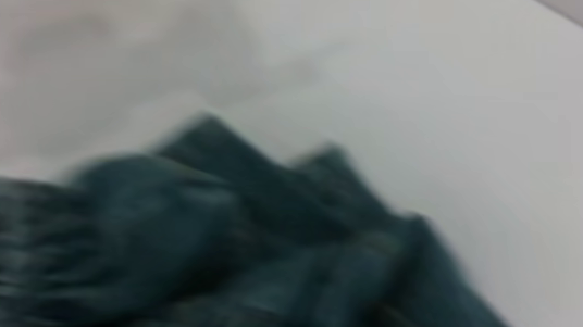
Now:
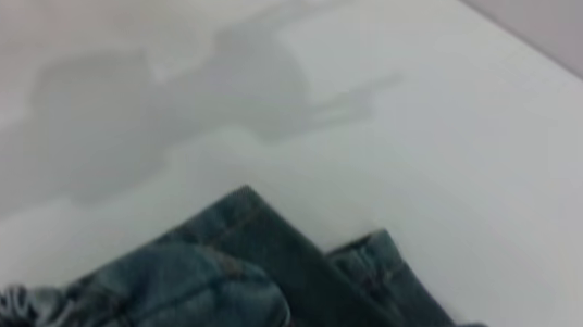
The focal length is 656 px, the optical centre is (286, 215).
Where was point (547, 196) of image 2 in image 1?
[483, 105]
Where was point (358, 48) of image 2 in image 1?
out of view
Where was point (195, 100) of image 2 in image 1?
[151, 39]
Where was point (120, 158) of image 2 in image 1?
[82, 96]
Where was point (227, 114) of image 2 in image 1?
[182, 50]
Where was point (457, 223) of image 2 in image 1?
[398, 134]
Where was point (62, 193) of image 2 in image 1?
[30, 132]
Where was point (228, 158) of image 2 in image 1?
[184, 90]
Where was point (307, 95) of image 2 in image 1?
[257, 27]
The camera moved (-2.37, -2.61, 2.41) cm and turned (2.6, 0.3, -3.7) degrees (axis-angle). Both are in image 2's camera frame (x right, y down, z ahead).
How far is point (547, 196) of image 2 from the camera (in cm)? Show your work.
In image 1: (483, 105)
Lens distortion: small
Without the rotation = (483, 105) rotated by (-2.6, -0.3, 3.7) degrees = (484, 148)
Shift in x = 484 − 547 = -63 px
Pixels from centre = 484 − 286 = 198 px
Depth = (focal length × move right − pixels from centre × move ahead) ÷ shift = (656 × (-2.37) − 198 × 2.41) ÷ (-63) = (-1554.72 − 477.18) ÷ (-63) = -2031.9 ÷ (-63) = 32.3 cm
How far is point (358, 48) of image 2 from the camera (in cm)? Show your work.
In image 1: out of view, so can't triangulate
Depth ≈ 37.6 cm
